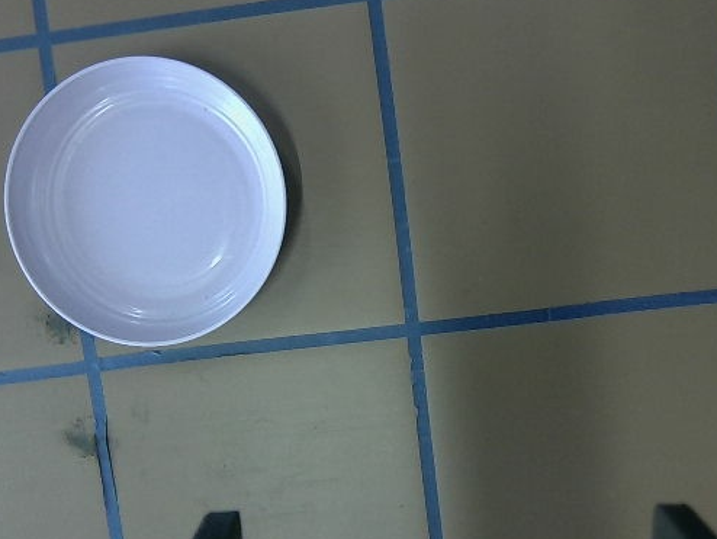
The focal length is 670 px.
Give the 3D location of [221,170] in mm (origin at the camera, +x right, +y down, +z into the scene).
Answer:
(-98, -70, 486)

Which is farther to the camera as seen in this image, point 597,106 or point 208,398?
point 208,398

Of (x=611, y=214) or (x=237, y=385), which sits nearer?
(x=611, y=214)

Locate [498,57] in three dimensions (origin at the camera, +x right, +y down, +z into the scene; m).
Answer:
(0.098, -0.148, 0.464)

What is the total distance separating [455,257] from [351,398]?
0.416ft

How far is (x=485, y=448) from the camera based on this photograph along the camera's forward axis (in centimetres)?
48.2

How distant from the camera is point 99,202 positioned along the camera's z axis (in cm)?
49.5

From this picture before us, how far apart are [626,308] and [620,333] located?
0.018 metres

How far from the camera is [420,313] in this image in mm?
481

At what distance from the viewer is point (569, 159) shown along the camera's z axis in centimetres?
46.3

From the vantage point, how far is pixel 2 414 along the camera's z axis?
51.7 cm

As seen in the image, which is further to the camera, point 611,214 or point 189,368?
point 189,368

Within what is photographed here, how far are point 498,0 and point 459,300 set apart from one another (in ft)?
0.689

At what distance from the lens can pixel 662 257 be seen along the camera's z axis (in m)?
0.461

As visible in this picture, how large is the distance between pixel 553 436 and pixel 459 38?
290 millimetres

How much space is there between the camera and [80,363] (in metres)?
0.508

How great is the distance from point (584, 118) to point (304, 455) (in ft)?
1.030

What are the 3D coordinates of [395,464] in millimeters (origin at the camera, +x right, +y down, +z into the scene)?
(27, 142, 489)

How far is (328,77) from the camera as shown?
47.7 cm

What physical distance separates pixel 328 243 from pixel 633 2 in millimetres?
269

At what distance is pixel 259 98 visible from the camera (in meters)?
0.483
